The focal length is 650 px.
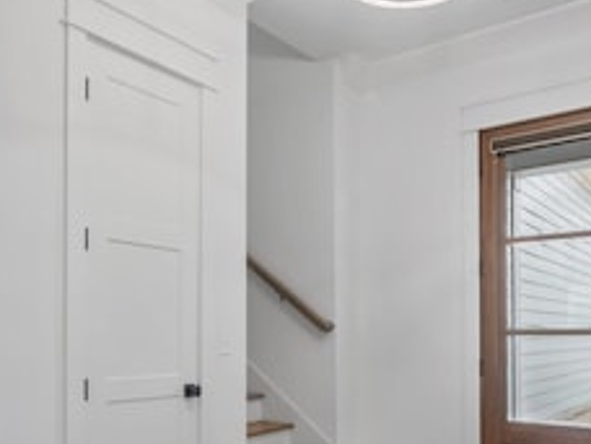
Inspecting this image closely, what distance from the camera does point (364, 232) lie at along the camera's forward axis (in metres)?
4.66

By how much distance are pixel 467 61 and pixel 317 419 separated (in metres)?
2.48

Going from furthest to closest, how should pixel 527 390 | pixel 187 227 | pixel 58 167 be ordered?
pixel 527 390 → pixel 187 227 → pixel 58 167

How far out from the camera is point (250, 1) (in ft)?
12.5

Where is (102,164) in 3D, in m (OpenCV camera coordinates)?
(-0.85, -0.23, 2.77)

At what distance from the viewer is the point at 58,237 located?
8.22ft

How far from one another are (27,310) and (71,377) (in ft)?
1.09

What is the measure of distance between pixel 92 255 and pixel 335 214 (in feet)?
7.08

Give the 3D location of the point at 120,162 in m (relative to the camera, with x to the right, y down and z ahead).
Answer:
(-0.79, -0.24, 2.86)

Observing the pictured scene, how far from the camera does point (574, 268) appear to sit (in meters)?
3.97

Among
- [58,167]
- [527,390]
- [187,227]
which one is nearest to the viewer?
[58,167]

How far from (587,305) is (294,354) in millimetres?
1795

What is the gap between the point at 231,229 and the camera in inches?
137

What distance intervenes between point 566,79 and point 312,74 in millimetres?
1567

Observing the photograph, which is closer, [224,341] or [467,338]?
[224,341]

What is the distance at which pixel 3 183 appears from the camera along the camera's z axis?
233 cm

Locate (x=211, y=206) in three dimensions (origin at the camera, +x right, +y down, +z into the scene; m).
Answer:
(-0.46, -0.05, 3.34)

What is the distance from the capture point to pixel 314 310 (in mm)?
4406

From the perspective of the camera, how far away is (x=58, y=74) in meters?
2.61

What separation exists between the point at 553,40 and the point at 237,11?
73.8 inches

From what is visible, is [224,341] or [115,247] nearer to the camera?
[115,247]

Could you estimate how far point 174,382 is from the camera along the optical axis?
118 inches
